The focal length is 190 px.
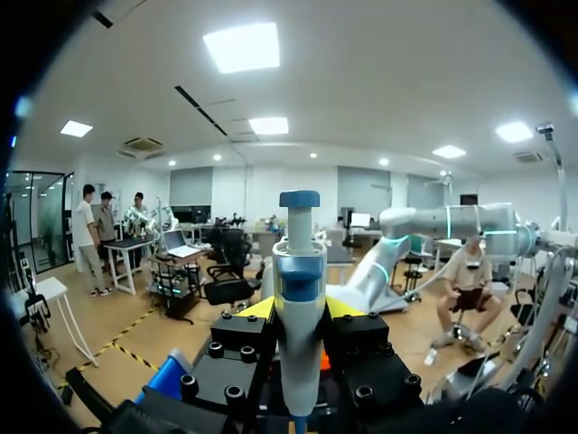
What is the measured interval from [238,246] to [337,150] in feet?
9.820

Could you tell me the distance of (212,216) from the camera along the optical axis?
5.277 meters

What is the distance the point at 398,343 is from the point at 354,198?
14.572ft

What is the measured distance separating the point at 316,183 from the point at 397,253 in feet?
16.104

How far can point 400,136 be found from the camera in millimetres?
2863

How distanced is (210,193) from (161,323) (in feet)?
14.258

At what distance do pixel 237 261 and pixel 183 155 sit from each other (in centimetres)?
338.4

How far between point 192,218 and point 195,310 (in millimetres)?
4015

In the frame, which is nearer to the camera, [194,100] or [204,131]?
[194,100]

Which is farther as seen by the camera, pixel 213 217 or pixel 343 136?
pixel 213 217

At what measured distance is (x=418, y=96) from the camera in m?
1.526

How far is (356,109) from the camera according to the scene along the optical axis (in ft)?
7.227

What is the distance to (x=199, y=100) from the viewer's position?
5.858ft

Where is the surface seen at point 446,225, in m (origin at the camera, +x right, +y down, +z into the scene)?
(0.455, -0.002, 0.461)

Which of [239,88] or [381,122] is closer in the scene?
[239,88]

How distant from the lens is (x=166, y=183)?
5.195 meters

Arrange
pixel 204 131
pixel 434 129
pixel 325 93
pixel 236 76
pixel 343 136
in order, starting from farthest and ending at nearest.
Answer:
pixel 343 136, pixel 204 131, pixel 434 129, pixel 325 93, pixel 236 76

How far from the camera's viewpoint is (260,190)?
518.1 cm

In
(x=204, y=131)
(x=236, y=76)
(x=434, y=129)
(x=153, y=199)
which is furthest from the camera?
(x=153, y=199)

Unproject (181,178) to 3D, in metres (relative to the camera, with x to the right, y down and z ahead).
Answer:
(-3.750, -1.523, 5.194)

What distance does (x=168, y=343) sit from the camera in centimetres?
127.9

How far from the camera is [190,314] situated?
1882 mm

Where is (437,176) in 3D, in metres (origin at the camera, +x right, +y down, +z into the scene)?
(4.712, -1.669, 5.090)
